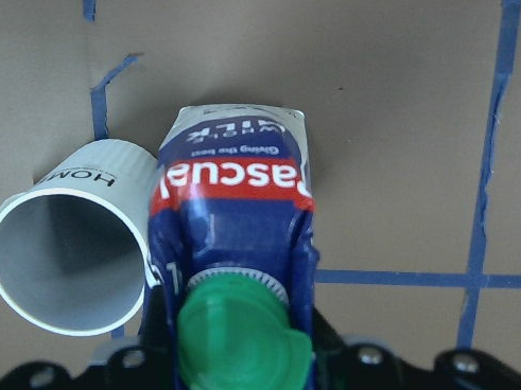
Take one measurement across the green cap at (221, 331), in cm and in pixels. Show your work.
Real size ≈ 3.0 cm
Opposite edges: (178, 331), (299, 331)
Size in pixels = 299 − 178 = 121 px
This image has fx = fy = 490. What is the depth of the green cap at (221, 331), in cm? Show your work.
Distance from the camera = focal length × real size / size in pixels = 490 × 3.0 / 121 = 12.1 cm
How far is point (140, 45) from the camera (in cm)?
30.5
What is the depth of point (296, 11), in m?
0.289
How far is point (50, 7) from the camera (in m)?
0.305
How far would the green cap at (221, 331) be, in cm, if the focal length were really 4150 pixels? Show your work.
Distance from the camera = focal length × real size / size in pixels = 4150 × 3.0 / 121 = 102.9 cm
